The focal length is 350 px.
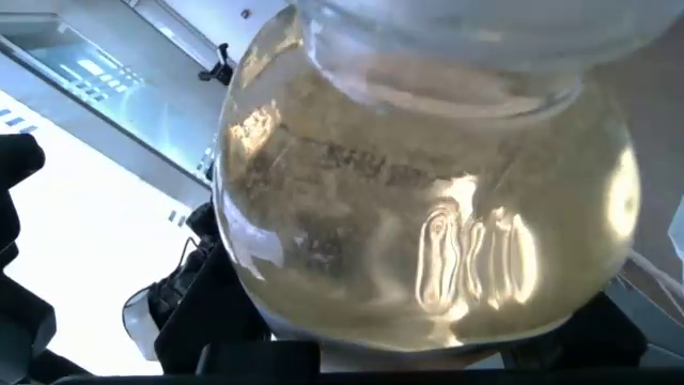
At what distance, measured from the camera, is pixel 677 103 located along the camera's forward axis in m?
0.526

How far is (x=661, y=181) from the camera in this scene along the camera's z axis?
468mm

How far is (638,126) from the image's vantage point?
547 mm

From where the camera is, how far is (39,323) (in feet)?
0.930

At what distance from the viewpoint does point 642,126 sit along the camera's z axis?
1.783 feet

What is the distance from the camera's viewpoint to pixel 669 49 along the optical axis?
1.986 ft
